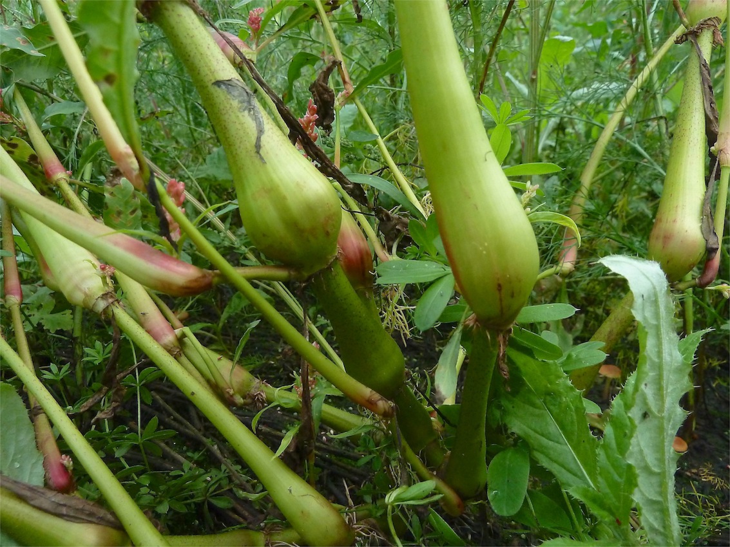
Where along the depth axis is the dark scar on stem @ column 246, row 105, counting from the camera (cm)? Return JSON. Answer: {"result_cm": 19.9}
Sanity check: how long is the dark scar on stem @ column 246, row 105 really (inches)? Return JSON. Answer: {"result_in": 1.0}
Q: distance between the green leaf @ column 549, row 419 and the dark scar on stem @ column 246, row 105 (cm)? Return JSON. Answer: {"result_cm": 14.1}
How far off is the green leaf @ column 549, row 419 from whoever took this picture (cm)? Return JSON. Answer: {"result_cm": 24.0}
